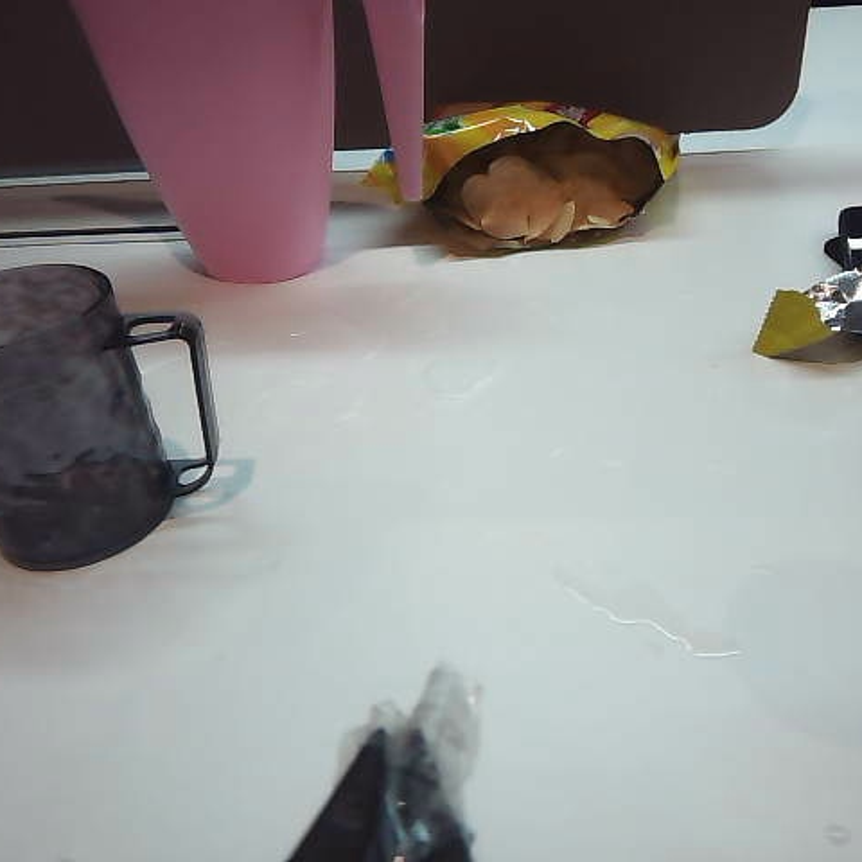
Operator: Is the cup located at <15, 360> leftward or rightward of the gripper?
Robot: left
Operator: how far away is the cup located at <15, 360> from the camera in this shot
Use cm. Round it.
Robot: 27
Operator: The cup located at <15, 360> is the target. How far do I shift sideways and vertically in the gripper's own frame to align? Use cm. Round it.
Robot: left: 15, down: 4
